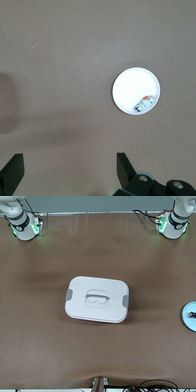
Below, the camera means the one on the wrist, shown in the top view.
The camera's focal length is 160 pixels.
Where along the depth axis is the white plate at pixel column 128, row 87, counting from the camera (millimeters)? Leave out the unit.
628
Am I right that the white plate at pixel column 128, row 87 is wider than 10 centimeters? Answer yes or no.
Yes
